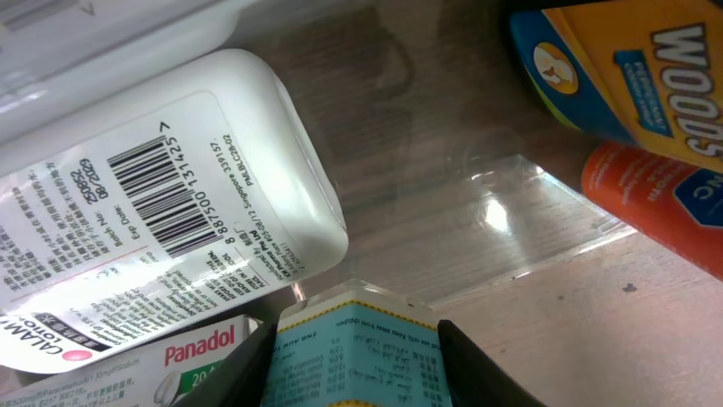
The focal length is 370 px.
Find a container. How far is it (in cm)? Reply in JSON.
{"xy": [172, 213], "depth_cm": 8.0}
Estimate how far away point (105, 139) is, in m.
0.075
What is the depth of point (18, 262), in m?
0.081
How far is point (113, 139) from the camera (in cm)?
7.5
